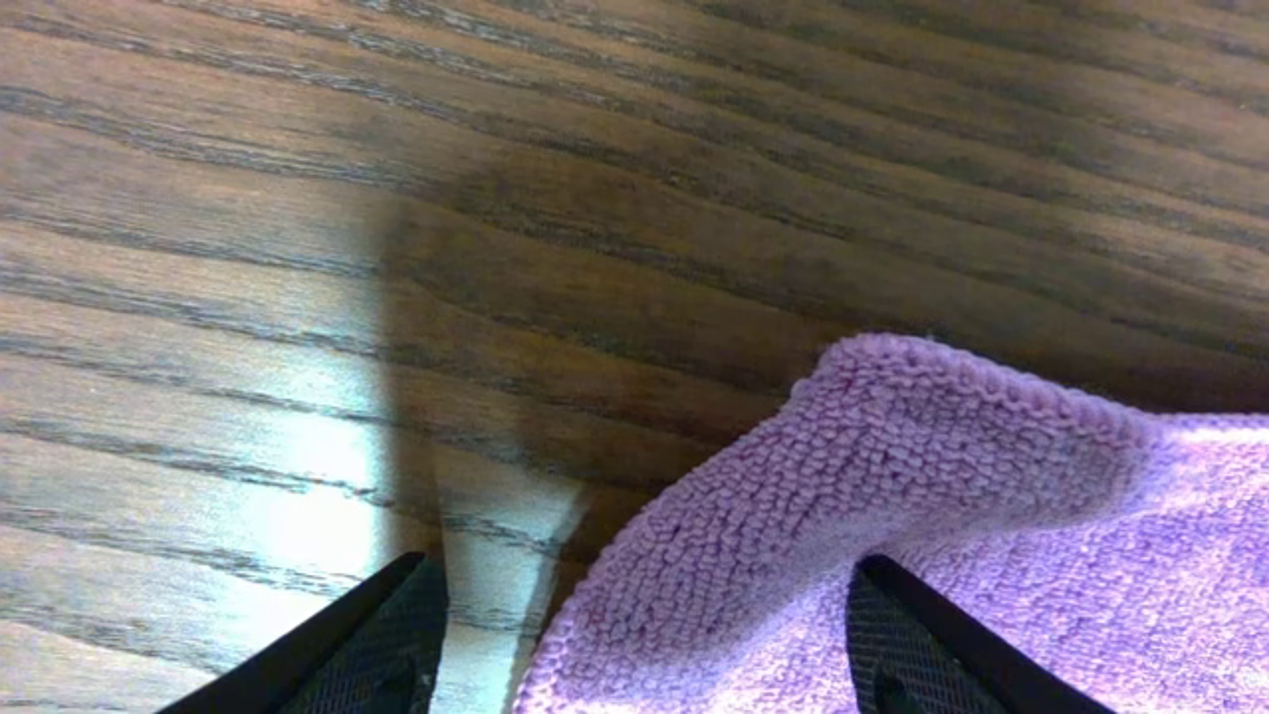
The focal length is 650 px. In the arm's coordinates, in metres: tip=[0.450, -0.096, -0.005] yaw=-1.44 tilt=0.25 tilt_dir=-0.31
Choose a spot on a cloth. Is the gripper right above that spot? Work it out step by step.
Cloth: pixel (1067, 506)
Spot straight below the gripper: (633, 585)
Error right in the image ≈ 0.064 m
Error up in the image ≈ 0.012 m
Image right, in the arm's axes = (cos(yaw), sin(yaw)) = (cos(-1.44), sin(-1.44)) = (0.130, -0.991)
Image up, in the arm's axes = (-sin(yaw), cos(yaw)) = (0.991, 0.130)
Move = error right × image right + error up × image up = 0.064 × (0.130, -0.991) + 0.012 × (0.991, 0.130) = (0.020, -0.062) m
New position = tip + move = (0.450, -0.096) + (0.020, -0.062) = (0.470, -0.158) m
Distance to move = √(0.020² + (-0.062)²) = 0.065 m
Lined up (within 0.02 m)? 0.065 ≥ 0.02, so no
